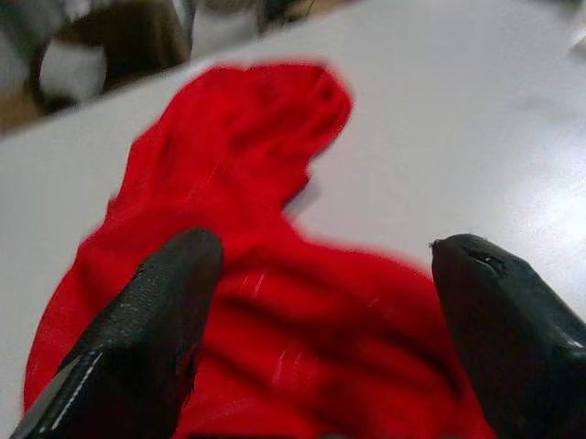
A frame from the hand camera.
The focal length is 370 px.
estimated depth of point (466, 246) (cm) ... 8
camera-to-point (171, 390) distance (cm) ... 7
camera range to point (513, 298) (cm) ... 7
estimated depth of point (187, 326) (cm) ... 7
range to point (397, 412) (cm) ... 12
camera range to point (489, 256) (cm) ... 8
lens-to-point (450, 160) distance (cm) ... 26
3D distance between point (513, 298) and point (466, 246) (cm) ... 2
